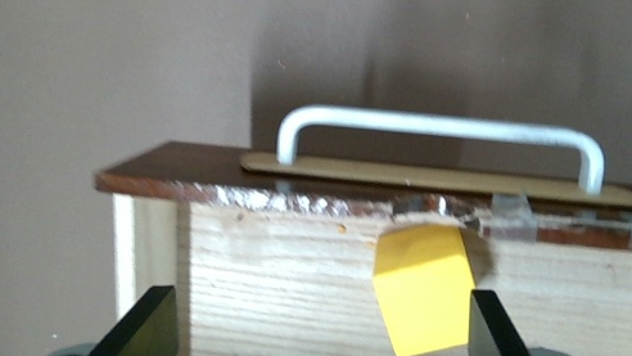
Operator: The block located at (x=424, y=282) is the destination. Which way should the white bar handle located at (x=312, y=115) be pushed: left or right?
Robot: right
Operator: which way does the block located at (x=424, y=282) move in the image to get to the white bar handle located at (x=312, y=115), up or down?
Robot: up
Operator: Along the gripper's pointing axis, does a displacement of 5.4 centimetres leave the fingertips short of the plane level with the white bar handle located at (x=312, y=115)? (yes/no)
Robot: yes
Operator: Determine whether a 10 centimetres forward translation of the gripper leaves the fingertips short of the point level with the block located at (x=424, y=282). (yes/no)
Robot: no
